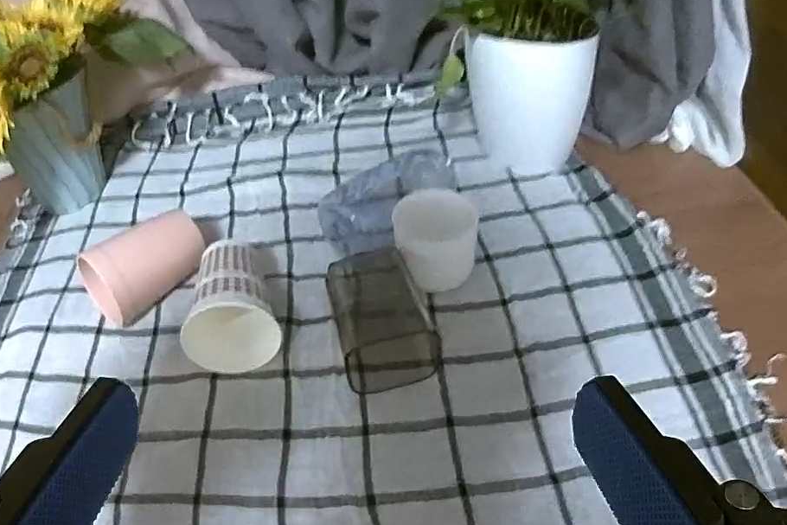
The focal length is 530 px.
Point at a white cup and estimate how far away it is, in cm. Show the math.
Position in the image: (436, 238)
Edge pixels: (435, 188), (435, 291)
Span in the image = 291 - 188 = 103 px
Real span: about 8.3 cm
Distance from the camera = focal length * real span / span in the image = 530 * 8.3 / 103 = 42.7 cm
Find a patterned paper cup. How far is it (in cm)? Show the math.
Position in the image: (233, 316)
Edge pixels: (183, 322), (267, 295)
Span in the image = sqrt((267 - 183)^2 + (322 - 295)^2) = 88 px
Real span: about 6.3 cm
Distance from the camera = focal length * real span / span in the image = 530 * 6.3 / 88 = 37.9 cm
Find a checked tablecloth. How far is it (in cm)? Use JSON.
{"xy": [313, 465], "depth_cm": 31.8}
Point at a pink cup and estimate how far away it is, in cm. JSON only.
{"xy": [142, 264], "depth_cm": 41.9}
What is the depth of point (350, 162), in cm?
58.7
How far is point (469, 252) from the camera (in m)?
0.41
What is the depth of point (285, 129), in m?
0.66
